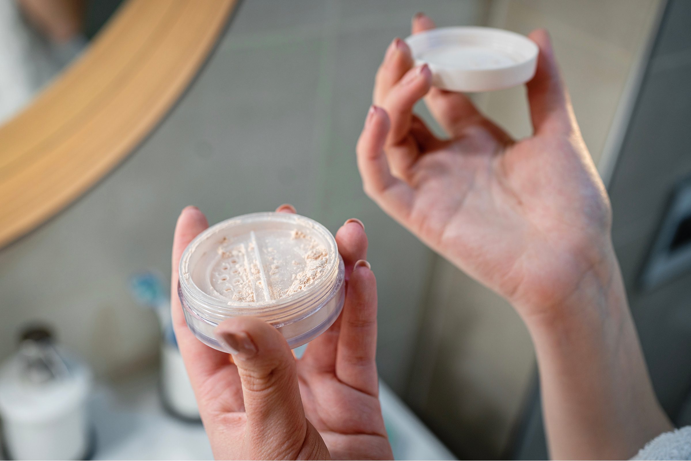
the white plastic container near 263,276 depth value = 33 cm
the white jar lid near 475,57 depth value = 46 cm
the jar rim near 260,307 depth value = 30 cm
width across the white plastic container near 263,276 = 7 cm
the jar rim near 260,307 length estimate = 6 cm
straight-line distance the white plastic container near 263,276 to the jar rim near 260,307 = 2 cm
